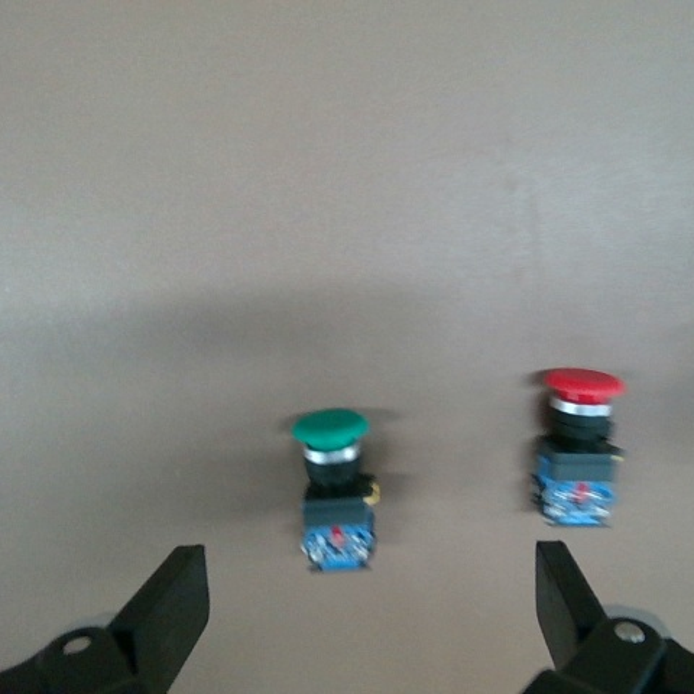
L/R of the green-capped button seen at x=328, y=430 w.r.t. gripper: left
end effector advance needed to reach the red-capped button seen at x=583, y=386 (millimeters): 114
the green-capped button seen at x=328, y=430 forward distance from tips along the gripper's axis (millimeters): 115
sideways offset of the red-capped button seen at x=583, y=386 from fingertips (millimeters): 98 right
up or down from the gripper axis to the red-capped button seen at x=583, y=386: up
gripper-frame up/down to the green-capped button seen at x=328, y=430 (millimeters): 7 up
